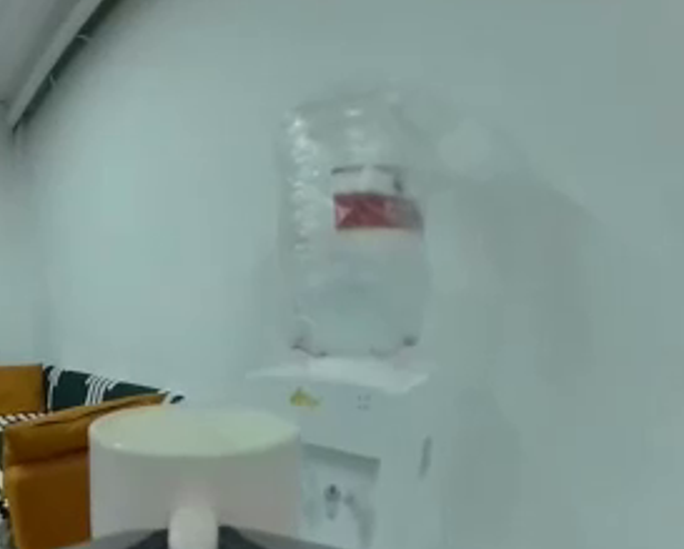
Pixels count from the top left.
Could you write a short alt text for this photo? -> A white mug held up in front of a water dispenser against a pale wall.
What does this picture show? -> A white mug is in the foreground, with a white water dispenser topped by a large clear bottle behind it and orange-brown seating with a dark striped item off to the left.
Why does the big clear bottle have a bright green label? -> The label on the big clear bottle is actually red and white, not green.
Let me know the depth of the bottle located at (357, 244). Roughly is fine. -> 613 mm
